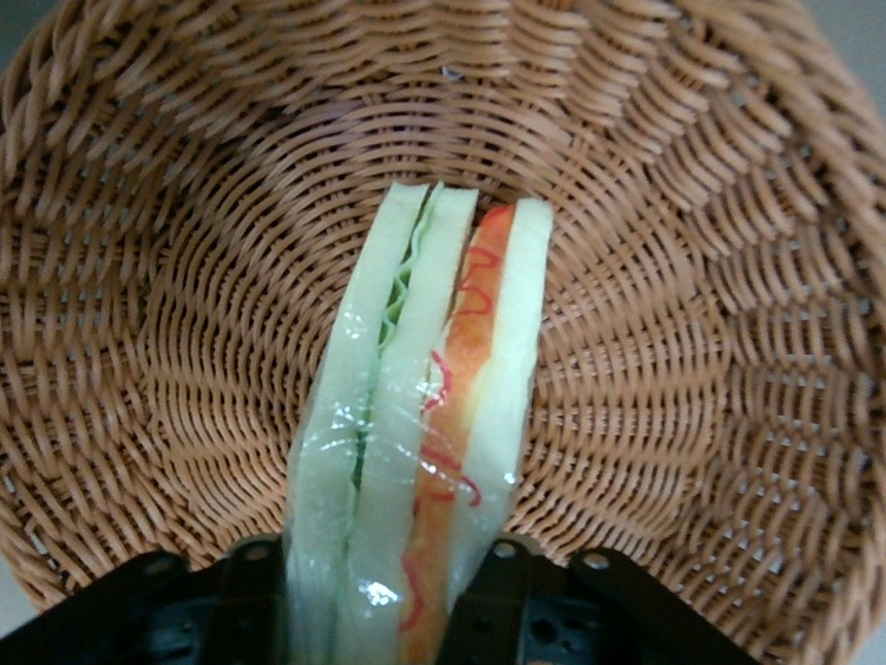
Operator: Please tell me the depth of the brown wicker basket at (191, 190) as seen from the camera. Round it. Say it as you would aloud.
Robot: Seven inches
